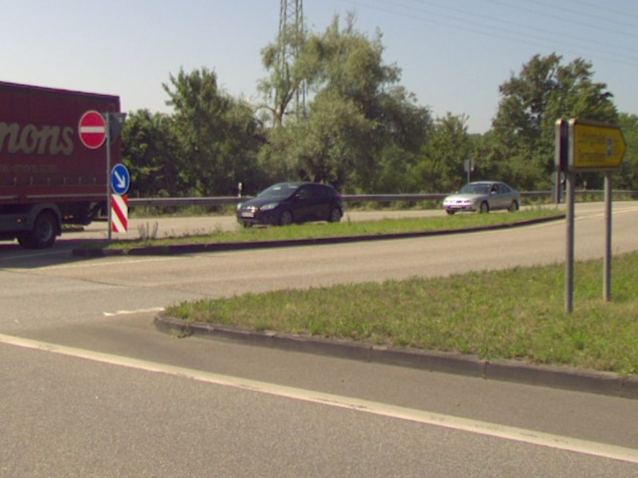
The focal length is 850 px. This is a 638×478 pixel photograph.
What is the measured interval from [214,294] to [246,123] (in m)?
41.3

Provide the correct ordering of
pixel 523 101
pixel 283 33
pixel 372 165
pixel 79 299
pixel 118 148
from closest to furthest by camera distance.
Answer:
pixel 79 299 → pixel 118 148 → pixel 372 165 → pixel 283 33 → pixel 523 101

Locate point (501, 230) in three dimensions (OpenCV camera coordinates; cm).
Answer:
(517, -27, 2513)

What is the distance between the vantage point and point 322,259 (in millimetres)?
15830

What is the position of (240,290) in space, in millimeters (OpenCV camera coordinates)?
(-1068, 675, 11512)

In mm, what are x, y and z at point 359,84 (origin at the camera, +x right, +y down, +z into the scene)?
(2385, -8938, 50655)

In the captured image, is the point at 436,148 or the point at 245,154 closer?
the point at 245,154

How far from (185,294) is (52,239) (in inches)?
361

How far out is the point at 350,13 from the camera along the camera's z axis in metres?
53.9

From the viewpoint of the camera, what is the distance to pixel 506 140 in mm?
77140

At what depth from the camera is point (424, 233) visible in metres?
22.8

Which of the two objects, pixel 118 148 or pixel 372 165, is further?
pixel 372 165

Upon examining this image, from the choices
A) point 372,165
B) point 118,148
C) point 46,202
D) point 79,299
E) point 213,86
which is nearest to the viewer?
point 79,299

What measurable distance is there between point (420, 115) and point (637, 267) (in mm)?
40475

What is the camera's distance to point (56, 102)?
1908 cm

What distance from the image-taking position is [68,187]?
19519 millimetres

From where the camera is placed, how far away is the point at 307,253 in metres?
17.2

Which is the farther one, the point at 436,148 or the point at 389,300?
the point at 436,148

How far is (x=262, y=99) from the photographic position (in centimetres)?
5351

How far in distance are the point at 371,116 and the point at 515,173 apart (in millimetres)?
16286

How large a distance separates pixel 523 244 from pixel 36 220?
433 inches

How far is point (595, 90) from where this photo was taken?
2979 inches

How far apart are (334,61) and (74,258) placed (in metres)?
39.0
